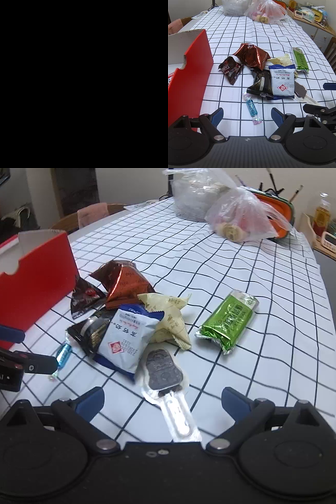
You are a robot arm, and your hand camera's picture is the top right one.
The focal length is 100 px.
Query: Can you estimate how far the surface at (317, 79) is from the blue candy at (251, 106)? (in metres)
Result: 0.235 m.
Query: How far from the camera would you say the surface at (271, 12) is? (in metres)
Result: 0.416 m.
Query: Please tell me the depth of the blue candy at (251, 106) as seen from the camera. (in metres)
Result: 0.191 m.
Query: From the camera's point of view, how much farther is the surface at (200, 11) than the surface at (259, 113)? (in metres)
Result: 0.500 m.
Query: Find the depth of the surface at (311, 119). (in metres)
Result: 0.079 m.
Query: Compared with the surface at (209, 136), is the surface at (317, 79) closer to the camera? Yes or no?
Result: No.
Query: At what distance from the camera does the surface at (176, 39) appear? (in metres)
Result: 0.181 m.
